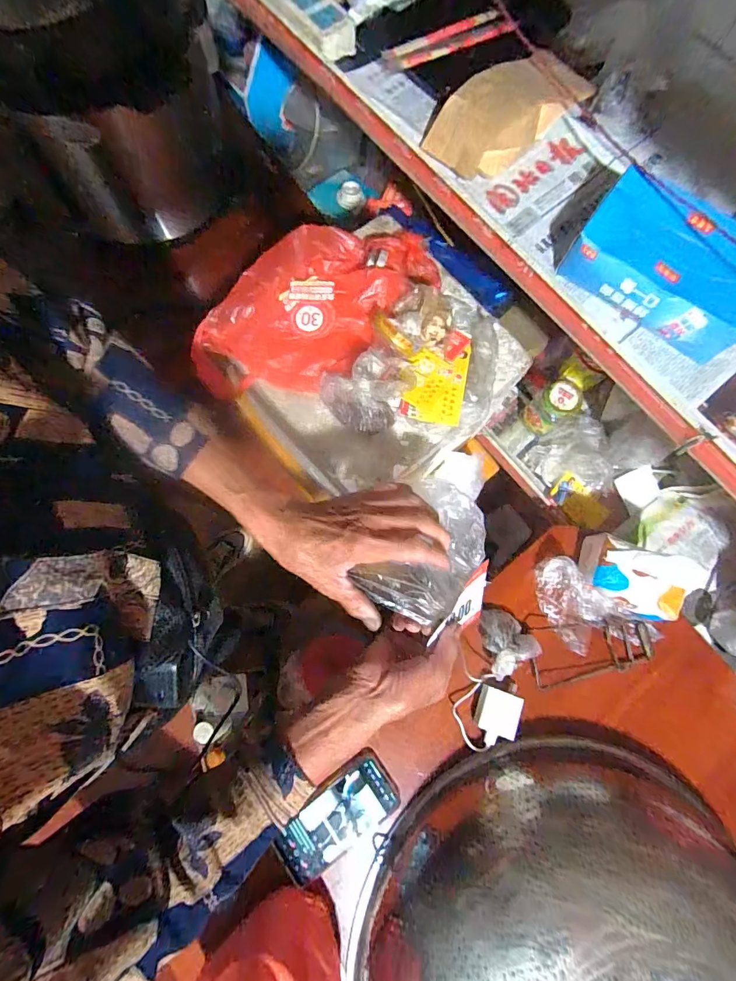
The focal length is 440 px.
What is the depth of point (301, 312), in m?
0.51
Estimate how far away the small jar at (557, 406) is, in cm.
77.0
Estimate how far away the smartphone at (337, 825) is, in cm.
58.9
